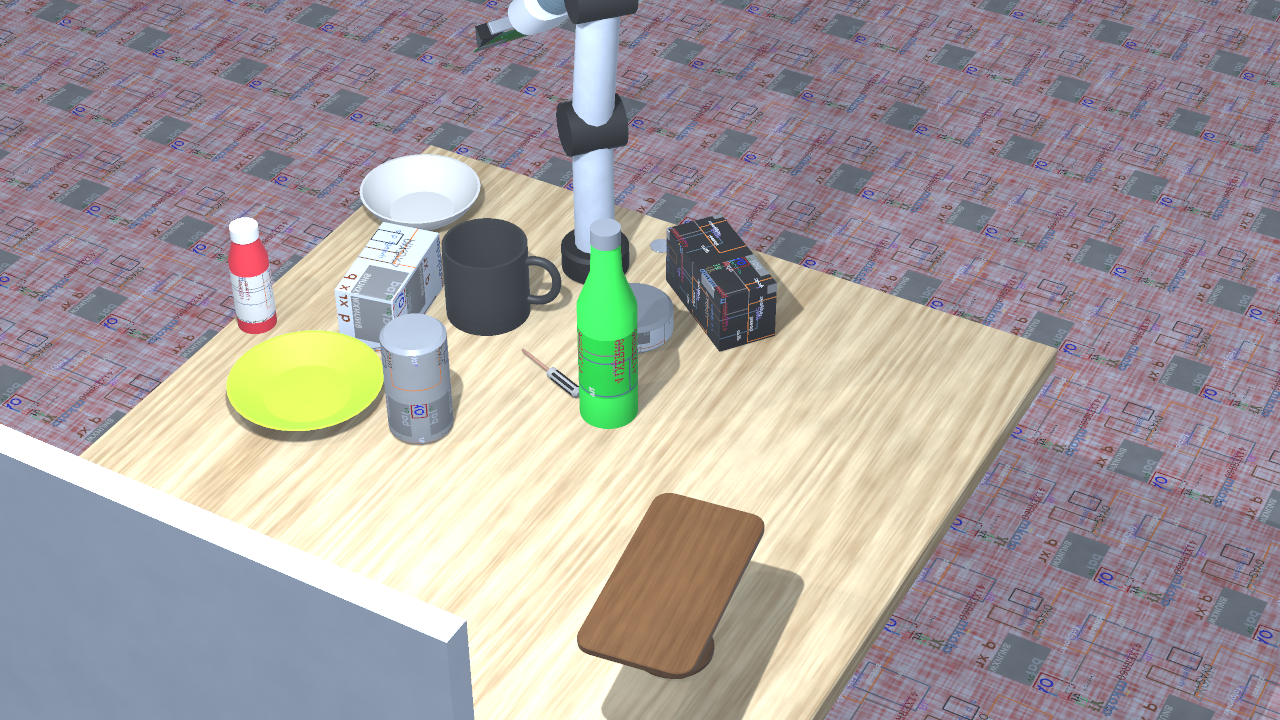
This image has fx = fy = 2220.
[request] What's nearer the camera in this picture, point x=898, y=66 or the box at pixel x=721, y=282?
[reply] the box at pixel x=721, y=282
[request] Point x=929, y=681 vs point x=613, y=310, which is nearer the lens?
[reply] point x=613, y=310
[request] Let me know the depth of the screwdriver at pixel x=557, y=377. (Unit: feet)
[reply] ~7.6 ft
[request] What depth would a depth sensor at the camera report for the bottle at pixel x=607, y=334, in feet?
[reply] ~7.2 ft
[request] Checking: how far is point x=788, y=555 from my camera right now, in feet?
[reply] ~6.9 ft
[request] What is the distance between the camera and point x=598, y=237, in feet?
[reply] ~7.0 ft
[request] Tell me the distance from the viewpoint to point x=618, y=420. (Unit: feet)
[reply] ~7.4 ft
